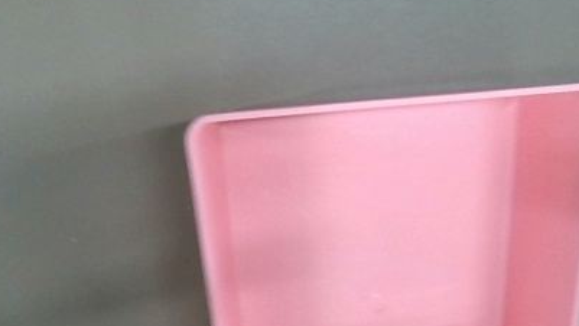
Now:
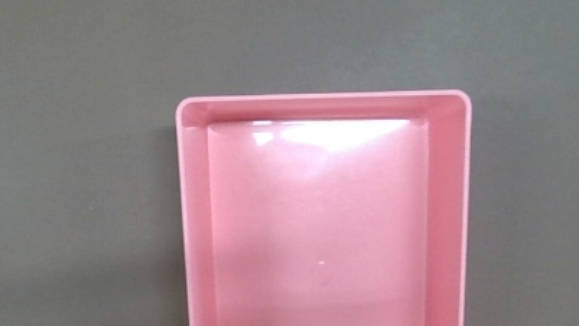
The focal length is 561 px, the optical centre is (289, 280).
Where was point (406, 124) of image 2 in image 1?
[490, 108]
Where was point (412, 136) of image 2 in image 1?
[496, 123]
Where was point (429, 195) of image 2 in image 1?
[515, 199]
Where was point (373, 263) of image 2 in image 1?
[440, 283]
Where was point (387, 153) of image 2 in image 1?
[463, 147]
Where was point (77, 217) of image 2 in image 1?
[58, 251]
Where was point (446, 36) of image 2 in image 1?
out of view
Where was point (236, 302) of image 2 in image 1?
out of view
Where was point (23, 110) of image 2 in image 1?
out of view
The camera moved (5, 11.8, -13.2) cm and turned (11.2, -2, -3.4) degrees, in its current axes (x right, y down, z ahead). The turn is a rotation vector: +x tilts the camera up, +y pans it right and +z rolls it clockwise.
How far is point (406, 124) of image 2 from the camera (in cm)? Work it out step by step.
Match in image 1: (490, 108)
Lens distortion: small
Corrected for the turn = (490, 108) rotated by (-11.2, 2, 3.4) degrees = (511, 233)
Parallax in y = 233 - 124 = 109 px
Pixels from centre = 233 - 280 = -47 px
Depth = (focal length * move down - pixels from centre * move ahead) / parallax = (561 * 11.8 - (-47) * (-13.2)) / 109 = (6619.8 - 620.4) / 109 = 5999.4 / 109 = 55.0 cm
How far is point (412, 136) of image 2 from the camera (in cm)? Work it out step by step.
Match in image 1: (496, 123)
Lens distortion: small
Corrected for the turn = (496, 123) rotated by (-11.2, 2, 3.4) degrees = (517, 248)
Parallax in y = 248 - 136 = 112 px
Pixels from centre = 248 - 280 = -32 px
Depth = (focal length * move down - pixels from centre * move ahead) / parallax = (561 * 11.8 - (-32) * (-13.2)) / 112 = (6619.8 - 422.4) / 112 = 6197.4 / 112 = 55.3 cm
